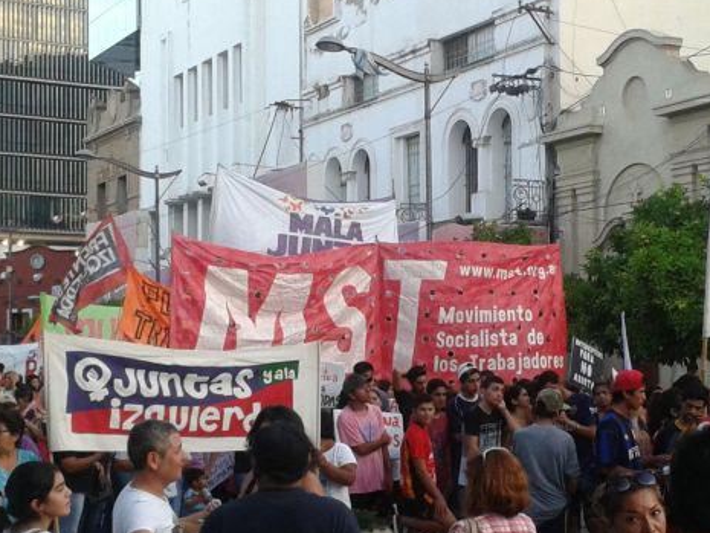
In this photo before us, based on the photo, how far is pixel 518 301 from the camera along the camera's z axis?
52.5 ft

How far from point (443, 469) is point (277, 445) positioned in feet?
28.6

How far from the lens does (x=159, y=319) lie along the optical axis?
14911 mm

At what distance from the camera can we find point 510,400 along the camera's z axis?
13.7 metres

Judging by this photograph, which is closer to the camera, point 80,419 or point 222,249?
point 80,419

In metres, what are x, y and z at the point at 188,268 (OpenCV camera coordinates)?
(-1.53, 0.02, 13.53)

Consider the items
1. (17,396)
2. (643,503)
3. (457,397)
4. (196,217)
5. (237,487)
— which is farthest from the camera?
(196,217)

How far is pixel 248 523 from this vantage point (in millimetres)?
4917

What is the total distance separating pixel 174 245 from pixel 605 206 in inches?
829

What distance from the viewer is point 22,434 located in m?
10.1

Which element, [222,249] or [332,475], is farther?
[222,249]

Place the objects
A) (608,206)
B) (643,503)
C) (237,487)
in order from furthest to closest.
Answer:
1. (608,206)
2. (237,487)
3. (643,503)

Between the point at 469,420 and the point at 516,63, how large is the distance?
80.1 ft

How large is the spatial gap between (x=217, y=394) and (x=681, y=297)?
1682cm

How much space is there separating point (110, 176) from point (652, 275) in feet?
141

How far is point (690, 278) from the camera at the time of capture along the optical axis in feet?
81.5

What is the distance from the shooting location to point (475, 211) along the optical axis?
3695 centimetres

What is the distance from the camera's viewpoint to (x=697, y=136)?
30.5 metres

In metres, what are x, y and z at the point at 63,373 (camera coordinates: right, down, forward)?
(-1.69, 0.62, 8.59)

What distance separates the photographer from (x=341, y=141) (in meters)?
43.9

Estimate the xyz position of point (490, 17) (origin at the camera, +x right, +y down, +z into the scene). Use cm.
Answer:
(345, -631, 3721)

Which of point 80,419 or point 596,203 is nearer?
point 80,419

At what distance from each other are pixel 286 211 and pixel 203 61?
124 ft
